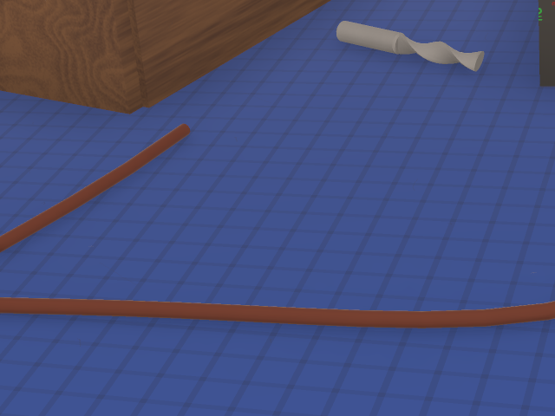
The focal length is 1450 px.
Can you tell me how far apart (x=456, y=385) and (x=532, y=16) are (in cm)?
30.1

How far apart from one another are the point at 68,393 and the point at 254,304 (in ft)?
0.221

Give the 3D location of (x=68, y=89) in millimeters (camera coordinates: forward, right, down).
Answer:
(616, -89, -50)

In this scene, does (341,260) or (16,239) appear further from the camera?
(16,239)

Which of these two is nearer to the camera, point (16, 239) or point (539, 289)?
point (539, 289)

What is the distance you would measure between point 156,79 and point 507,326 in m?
0.234

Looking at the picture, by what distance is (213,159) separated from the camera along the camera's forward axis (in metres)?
0.553

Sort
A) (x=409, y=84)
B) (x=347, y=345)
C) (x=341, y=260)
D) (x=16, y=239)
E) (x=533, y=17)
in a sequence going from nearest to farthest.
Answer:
1. (x=347, y=345)
2. (x=341, y=260)
3. (x=16, y=239)
4. (x=409, y=84)
5. (x=533, y=17)

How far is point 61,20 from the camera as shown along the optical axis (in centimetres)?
60.1

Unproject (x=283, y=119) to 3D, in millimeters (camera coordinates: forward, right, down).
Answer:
(581, 2, -36)

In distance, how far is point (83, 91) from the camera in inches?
24.07

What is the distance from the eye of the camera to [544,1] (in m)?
0.567

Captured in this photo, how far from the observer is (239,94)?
60.9 cm

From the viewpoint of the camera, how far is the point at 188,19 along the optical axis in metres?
0.617

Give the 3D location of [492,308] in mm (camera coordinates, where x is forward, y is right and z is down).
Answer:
(425, 63, 30)

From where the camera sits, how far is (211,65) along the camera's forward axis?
2.089 ft

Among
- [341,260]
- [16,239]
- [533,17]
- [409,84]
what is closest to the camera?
[341,260]

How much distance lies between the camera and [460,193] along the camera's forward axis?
50.6 cm

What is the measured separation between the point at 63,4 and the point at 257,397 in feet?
0.819

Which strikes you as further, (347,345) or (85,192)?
(85,192)

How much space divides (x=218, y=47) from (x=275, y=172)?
0.394 ft

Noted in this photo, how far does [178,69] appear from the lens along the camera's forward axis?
2.026 feet

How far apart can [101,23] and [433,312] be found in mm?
227
